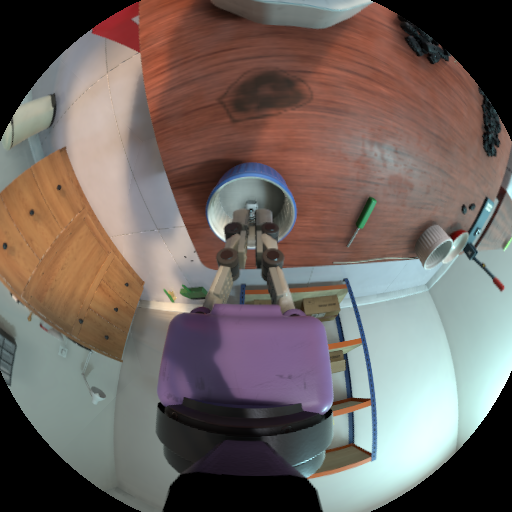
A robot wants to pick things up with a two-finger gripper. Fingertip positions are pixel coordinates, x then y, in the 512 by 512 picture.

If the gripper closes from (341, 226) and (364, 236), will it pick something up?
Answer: Yes

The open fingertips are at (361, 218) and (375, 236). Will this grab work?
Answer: No

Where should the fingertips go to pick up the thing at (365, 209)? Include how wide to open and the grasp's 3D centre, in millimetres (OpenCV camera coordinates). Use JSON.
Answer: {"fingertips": [[350, 218], [370, 221]], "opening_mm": 39, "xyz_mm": [151, -52, 207]}

